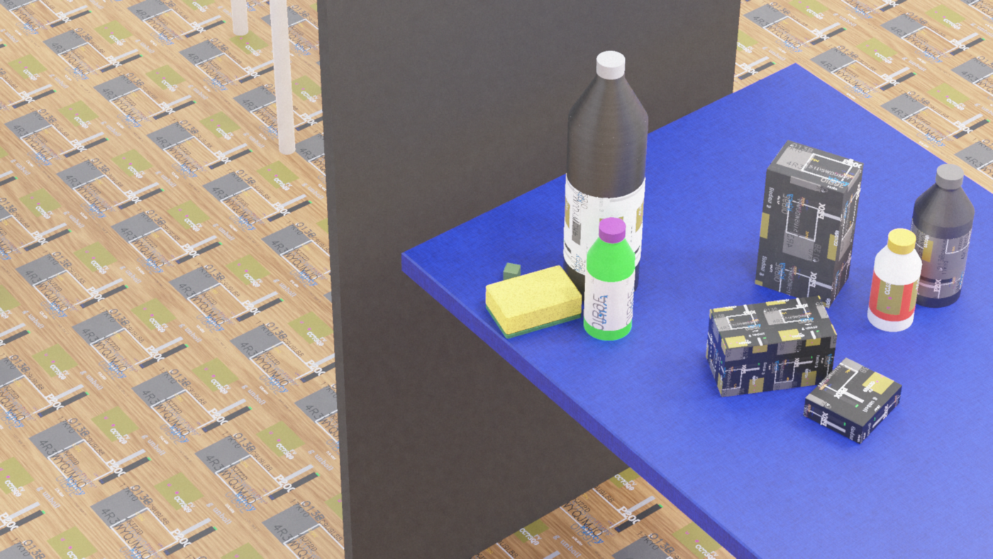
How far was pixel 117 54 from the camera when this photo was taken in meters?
4.406

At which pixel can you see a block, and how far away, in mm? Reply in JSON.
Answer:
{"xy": [511, 271], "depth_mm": 2754}

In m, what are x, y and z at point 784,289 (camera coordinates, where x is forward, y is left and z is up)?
(2.749, -0.331, -0.012)

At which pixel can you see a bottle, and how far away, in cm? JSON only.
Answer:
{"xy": [604, 165], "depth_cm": 260.6}

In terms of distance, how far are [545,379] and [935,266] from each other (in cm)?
46.1

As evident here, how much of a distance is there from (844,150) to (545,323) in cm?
50.4

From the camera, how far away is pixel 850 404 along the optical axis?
2.571 meters

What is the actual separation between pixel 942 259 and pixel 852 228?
107mm

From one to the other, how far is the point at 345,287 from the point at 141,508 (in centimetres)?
73.3

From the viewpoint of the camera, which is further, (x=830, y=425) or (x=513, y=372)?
(x=513, y=372)

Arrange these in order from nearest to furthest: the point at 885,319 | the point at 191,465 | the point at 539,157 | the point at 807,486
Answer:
the point at 807,486 < the point at 885,319 < the point at 539,157 < the point at 191,465

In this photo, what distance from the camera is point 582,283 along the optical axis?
272.4 centimetres

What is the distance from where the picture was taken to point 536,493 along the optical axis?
3474mm

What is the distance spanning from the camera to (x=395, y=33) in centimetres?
278.0

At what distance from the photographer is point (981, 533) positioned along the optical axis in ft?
8.090

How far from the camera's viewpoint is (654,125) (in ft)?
10.457

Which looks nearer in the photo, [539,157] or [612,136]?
[612,136]

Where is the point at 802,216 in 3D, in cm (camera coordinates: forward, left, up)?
(267.2, -34.2, 7.0)

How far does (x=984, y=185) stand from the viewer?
4127 millimetres
